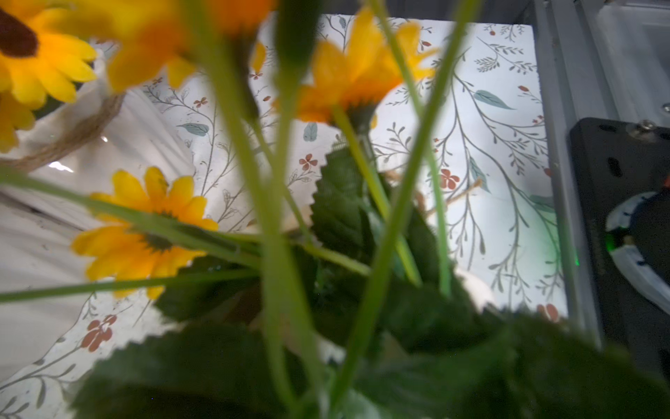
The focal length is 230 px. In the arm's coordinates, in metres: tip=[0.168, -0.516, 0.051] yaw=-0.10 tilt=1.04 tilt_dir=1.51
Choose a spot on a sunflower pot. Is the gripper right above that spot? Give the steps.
Sunflower pot: pixel (103, 134)
Where the gripper would land: (339, 348)
Gap right in the picture ≈ -0.113 m
Gap up in the picture ≈ 0.085 m
Picture right, in the arm's axes = (cos(yaw), sin(yaw)) = (cos(-0.10), sin(-0.10)) = (0.995, -0.100)
Picture up, in the arm's axes = (-sin(yaw), cos(yaw)) = (0.100, 0.995)
Move = gap right * picture right + gap up * picture up = -0.113 * (0.995, -0.100) + 0.085 * (0.100, 0.995) = (-0.104, 0.096) m
New position = tip + move = (0.168, -0.516) + (-0.104, 0.096) = (0.064, -0.420) m
Length of the move = sqrt((-0.104)^2 + 0.096^2) = 0.142 m
Lined up (within 0.02 m)? 0.142 >= 0.02, so no
